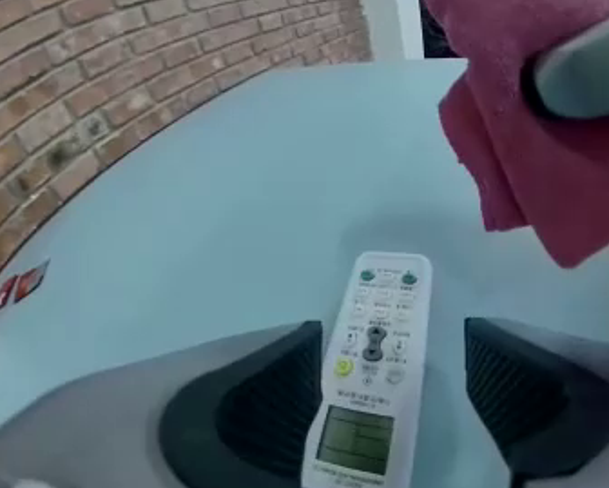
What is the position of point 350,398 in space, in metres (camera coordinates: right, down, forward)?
(0.018, 0.071, 0.121)

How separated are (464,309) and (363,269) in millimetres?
65

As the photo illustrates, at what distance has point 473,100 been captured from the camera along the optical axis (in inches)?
3.31

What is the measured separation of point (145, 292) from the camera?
25.1 centimetres

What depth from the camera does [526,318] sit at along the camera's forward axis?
121mm

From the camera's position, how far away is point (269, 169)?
0.33 metres

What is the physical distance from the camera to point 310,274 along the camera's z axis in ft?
0.67

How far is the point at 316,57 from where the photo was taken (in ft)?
3.19

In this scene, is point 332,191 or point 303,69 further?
point 303,69

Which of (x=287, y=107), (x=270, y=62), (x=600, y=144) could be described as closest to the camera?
(x=600, y=144)

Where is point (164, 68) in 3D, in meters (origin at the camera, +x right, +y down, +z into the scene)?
(-0.366, -0.397, 0.579)

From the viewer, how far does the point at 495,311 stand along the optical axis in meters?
0.13

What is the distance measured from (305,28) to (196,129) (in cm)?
70.8

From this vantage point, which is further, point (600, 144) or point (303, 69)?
point (303, 69)

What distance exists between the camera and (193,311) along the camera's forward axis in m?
0.22

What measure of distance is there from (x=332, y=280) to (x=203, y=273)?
4.56 inches

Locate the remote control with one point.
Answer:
[370, 376]

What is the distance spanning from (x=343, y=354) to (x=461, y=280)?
0.281 feet
